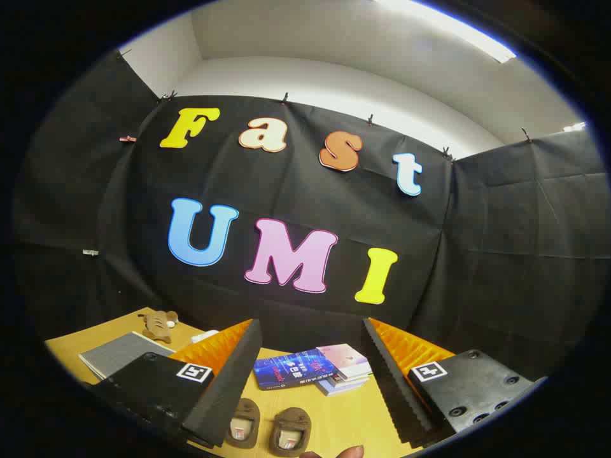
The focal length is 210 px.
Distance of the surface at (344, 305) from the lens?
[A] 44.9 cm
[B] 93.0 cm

B

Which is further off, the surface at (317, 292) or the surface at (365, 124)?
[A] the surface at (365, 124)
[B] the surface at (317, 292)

A

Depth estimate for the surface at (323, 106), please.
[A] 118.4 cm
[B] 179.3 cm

A

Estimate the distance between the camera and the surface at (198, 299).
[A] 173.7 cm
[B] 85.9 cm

B

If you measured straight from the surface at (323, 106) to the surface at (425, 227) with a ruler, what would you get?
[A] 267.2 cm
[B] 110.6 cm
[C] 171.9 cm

B

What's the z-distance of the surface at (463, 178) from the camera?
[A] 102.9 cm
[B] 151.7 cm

A

